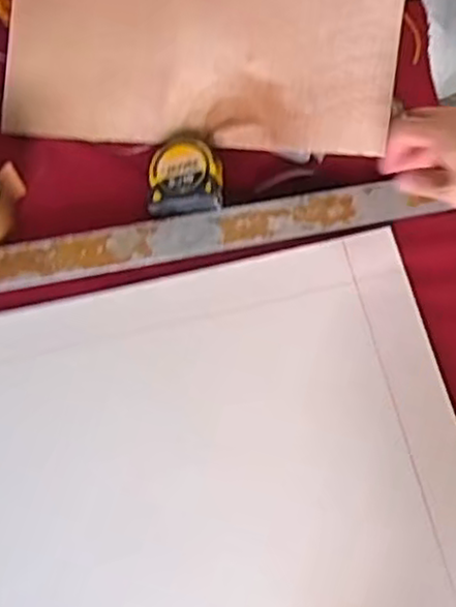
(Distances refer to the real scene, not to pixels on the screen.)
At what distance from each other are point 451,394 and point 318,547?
0.173 m

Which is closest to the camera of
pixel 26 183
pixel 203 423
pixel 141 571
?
pixel 141 571

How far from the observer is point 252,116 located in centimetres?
68.0

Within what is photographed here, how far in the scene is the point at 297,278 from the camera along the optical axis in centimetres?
66.5

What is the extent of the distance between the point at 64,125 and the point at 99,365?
0.241 metres

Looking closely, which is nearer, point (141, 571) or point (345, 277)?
point (141, 571)

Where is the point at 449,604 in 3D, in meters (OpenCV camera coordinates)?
(0.173, 0.236, 0.550)

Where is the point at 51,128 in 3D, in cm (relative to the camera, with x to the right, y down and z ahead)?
(-17.3, -17.0, 72.4)

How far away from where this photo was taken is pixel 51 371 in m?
0.655

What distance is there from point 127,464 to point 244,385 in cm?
12.6

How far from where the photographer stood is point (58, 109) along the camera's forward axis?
0.719 meters

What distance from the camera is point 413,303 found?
649mm

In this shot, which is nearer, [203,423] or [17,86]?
[203,423]

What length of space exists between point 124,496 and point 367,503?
21.0cm

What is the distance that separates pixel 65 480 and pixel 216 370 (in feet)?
0.539

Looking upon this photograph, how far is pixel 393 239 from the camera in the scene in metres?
0.671

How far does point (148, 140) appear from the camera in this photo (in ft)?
2.335

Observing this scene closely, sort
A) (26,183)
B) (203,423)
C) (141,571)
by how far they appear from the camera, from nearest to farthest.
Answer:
(141,571) → (203,423) → (26,183)

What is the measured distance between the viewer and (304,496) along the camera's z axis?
0.616 m

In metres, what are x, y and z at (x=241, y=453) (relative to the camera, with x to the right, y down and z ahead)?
(0.012, 0.134, 0.635)

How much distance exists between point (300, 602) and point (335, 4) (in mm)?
519

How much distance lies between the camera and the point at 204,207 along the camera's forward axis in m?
0.668

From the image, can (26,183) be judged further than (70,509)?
Yes
